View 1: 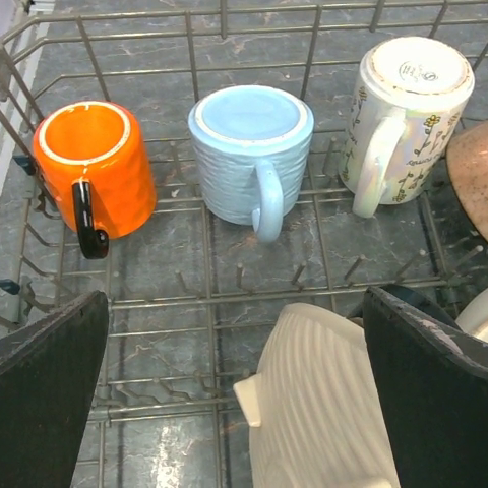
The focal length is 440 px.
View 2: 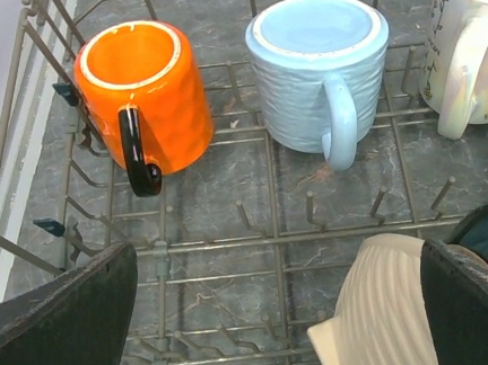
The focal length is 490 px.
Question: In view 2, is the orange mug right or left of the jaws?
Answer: Left

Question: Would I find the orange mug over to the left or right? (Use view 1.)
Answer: Left

